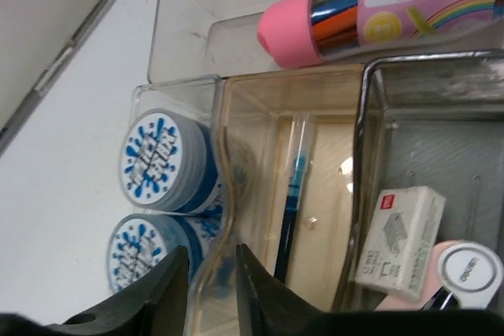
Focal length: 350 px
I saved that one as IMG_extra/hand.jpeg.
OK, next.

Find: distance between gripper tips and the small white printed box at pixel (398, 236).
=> 9.6cm.
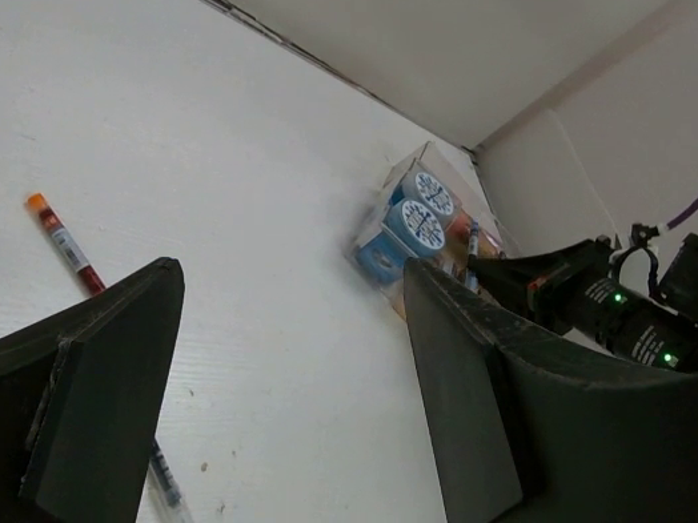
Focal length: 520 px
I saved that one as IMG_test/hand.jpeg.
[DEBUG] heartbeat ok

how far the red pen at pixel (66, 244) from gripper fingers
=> 23.4cm.
